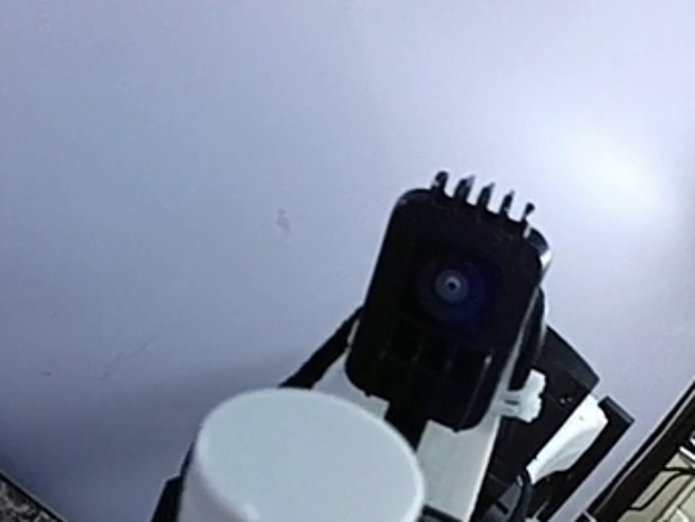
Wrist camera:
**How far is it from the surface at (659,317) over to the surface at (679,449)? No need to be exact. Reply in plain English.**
From the surface at (659,317) to the surface at (679,449) it is 17 centimetres.

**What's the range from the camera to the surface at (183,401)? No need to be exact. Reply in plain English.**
The surface at (183,401) lies at roughly 72 centimetres from the camera.

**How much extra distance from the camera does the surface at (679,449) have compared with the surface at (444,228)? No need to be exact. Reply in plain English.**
Along the depth axis, the surface at (679,449) lies beyond the surface at (444,228) by 62 centimetres.

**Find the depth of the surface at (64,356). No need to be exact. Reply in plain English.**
Measured from the camera, the surface at (64,356) is 71 centimetres away.

